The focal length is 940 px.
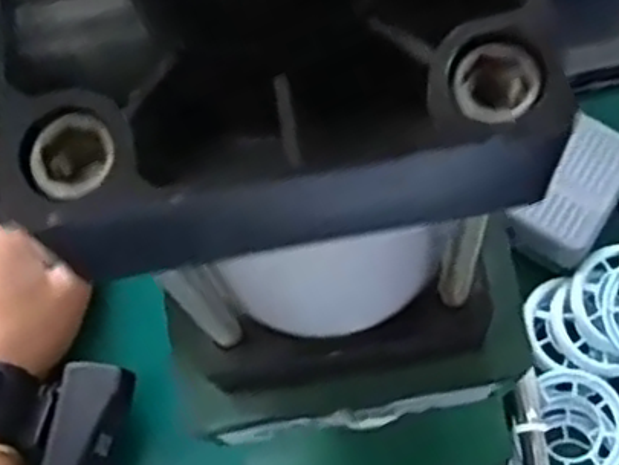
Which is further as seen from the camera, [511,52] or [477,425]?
[477,425]

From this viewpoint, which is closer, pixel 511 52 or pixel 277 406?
pixel 511 52

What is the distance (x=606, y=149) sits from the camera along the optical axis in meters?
0.502

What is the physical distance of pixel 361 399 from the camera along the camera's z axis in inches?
9.93

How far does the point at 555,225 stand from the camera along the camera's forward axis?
474mm

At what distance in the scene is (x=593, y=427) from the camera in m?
0.471

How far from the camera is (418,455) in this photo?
0.445m

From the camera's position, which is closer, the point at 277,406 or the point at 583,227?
the point at 277,406

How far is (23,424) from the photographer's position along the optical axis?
0.459m

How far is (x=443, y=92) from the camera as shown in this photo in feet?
0.391

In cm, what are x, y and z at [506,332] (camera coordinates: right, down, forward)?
(5.4, 2.7, 25.4)

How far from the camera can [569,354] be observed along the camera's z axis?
0.478 m

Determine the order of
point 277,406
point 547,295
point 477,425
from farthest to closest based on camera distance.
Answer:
point 547,295 → point 477,425 → point 277,406

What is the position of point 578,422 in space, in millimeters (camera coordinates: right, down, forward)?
(137, 97, 472)

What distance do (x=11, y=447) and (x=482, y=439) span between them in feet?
0.731

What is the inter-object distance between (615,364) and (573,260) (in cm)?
5.7

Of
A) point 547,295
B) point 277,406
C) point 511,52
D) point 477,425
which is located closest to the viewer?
point 511,52

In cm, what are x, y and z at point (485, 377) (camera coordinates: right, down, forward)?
(4.8, 3.9, 25.2)

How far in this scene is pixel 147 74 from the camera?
12.8 centimetres

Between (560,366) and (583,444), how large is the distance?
0.041 metres

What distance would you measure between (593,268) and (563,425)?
0.272ft

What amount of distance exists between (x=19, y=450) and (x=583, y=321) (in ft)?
0.936
